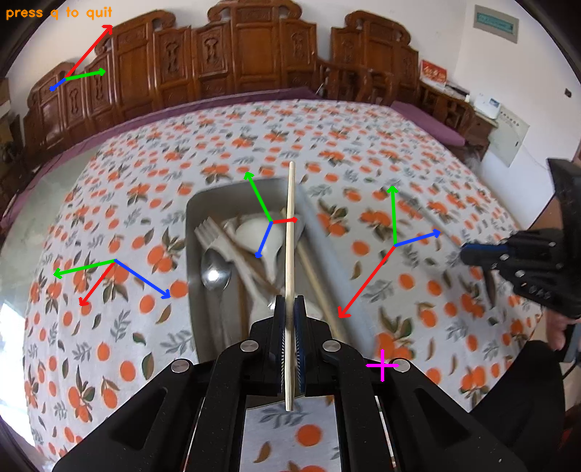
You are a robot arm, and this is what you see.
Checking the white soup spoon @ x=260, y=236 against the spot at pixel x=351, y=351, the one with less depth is the spot at pixel x=351, y=351.
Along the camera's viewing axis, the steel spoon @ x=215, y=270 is 8.1 inches out.
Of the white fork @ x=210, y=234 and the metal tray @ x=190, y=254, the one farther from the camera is the white fork.
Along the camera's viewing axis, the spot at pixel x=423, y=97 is 43.4 inches out.
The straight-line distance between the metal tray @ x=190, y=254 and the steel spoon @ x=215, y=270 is 1.3 inches.
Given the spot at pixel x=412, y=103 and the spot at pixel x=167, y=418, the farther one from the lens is the spot at pixel x=412, y=103.
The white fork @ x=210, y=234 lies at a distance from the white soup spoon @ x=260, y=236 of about 2.0 inches.
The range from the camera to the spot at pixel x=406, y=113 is 36.4 inches.
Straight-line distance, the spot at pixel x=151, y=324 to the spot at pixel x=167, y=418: 7.1 inches.
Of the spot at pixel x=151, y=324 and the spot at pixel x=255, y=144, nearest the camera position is the spot at pixel x=151, y=324.
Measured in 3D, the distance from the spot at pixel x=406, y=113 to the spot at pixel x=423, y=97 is 19.7 inches.
